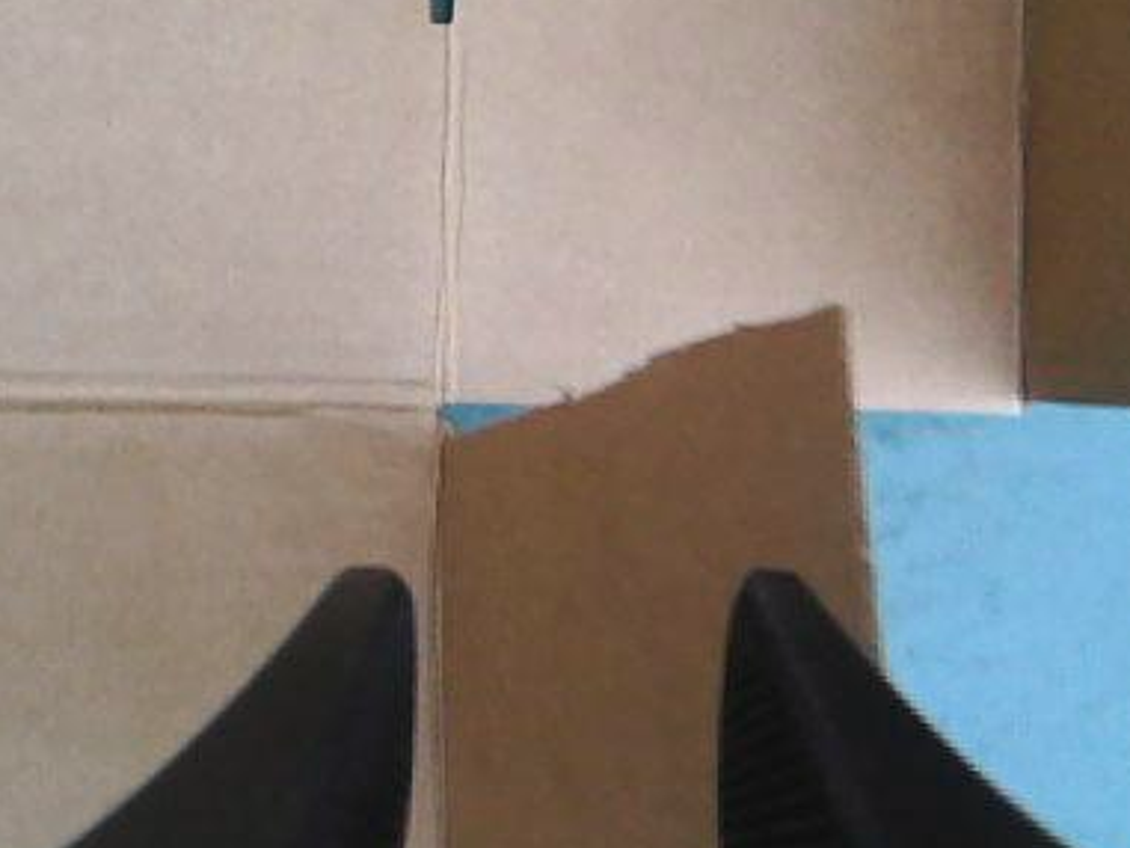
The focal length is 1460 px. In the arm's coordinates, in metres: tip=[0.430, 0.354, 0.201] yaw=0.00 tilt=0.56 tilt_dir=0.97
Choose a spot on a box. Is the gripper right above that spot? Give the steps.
Box: pixel (78, 217)
Going straight down, the gripper lands at: (319, 558)
Gap right in the picture ≈ -0.037 m
Gap up in the picture ≈ 0.050 m
Picture right, in the arm's axes = (cos(yaw), sin(yaw)) = (cos(0.00), sin(0.00)) = (1.000, 0.000)
Picture up, in the arm's axes = (-sin(yaw), cos(yaw)) = (0.000, 1.000)
Move = gap right × picture right + gap up × picture up = -0.037 × (1.000, 0.000) + 0.050 × (0.000, 1.000) = (-0.037, 0.050) m
Goal = tip + move = (0.430, 0.354) + (-0.037, 0.050) = (0.393, 0.404) m
Distance to move = √((-0.037)² + 0.050²) = 0.062 m
Lined up (within 0.02 m)? 0.062 ≥ 0.02, so no
